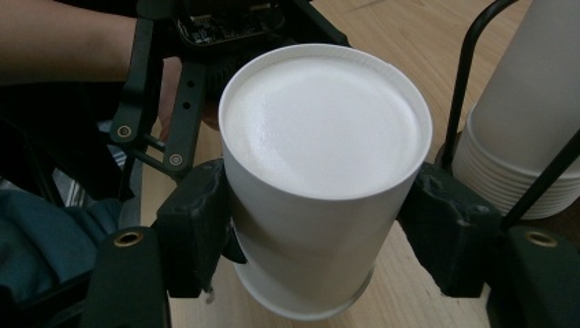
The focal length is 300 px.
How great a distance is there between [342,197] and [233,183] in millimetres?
30

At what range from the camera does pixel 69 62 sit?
23.4 cm

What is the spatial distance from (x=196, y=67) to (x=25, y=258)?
0.736 feet

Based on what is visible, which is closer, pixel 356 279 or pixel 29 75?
pixel 356 279

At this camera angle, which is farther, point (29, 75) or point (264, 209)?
point (29, 75)

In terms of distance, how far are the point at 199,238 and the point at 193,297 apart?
1.5 cm

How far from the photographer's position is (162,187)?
304 mm

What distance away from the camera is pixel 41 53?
0.229 m

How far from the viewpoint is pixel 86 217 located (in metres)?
0.298

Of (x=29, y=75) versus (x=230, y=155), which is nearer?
(x=230, y=155)

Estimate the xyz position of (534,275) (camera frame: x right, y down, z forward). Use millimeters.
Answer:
(45, 20, 54)

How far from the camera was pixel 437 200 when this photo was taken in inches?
2.96

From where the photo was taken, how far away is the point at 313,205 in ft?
0.214

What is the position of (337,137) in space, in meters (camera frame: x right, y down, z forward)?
(0.012, -0.007, 0.076)

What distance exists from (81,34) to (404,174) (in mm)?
261

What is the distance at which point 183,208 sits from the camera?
0.067 m

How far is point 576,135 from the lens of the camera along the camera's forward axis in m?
0.126

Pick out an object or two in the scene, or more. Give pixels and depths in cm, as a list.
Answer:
- cup (322,137): 7.6 cm
